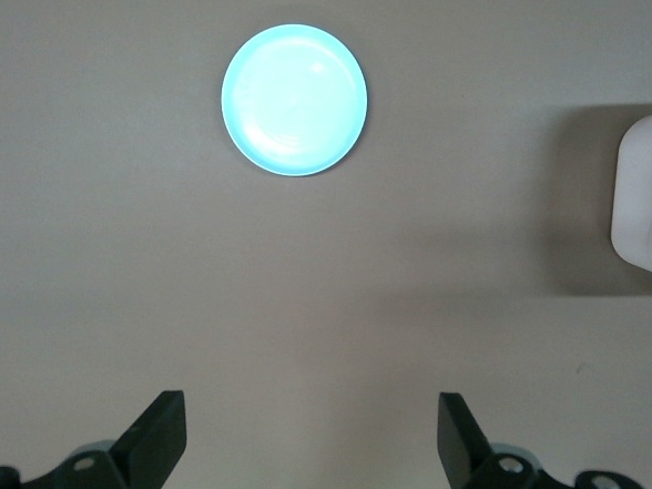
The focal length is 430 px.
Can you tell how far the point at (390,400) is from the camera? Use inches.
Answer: 24.5 inches.
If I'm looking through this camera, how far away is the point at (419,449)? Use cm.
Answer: 63.2 centimetres.
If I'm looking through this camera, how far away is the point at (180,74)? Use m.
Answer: 0.570 metres.
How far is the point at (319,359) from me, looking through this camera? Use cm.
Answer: 61.7 centimetres.
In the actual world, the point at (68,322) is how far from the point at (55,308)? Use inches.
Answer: 1.0 inches.
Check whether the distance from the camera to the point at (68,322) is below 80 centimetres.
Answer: Yes.
